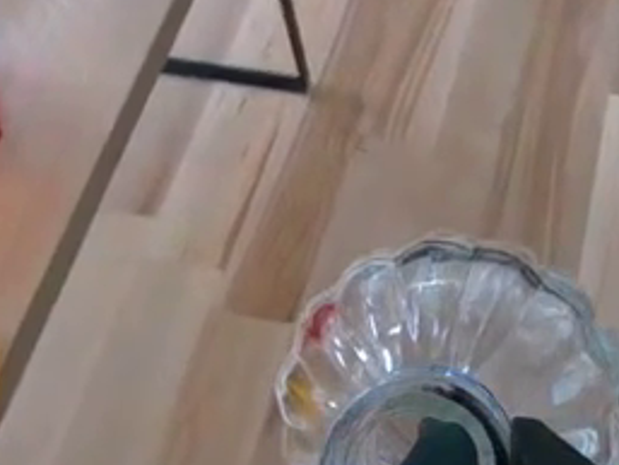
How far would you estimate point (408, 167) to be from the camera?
429 millimetres

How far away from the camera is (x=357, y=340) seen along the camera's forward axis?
0.133 m

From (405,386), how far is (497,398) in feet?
0.051

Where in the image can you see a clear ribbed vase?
(458, 362)

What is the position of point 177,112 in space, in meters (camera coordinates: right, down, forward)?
(-0.073, -0.067, 0.473)

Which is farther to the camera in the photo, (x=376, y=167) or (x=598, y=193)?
(x=376, y=167)

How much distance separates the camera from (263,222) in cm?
42.6

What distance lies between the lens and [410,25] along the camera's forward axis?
1.578 ft

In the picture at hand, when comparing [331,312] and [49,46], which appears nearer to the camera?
[331,312]

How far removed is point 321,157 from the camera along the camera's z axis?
1.448 feet

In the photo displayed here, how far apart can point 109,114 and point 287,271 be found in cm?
15.0

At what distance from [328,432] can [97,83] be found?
7.80 inches

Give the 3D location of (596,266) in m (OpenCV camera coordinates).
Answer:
(0.145, 0.016, 0.380)

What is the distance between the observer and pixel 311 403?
13.2 cm

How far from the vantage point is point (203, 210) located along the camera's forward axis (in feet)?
1.428

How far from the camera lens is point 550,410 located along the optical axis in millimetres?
122

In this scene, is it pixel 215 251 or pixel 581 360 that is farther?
pixel 215 251

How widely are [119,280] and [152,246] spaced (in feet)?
0.081
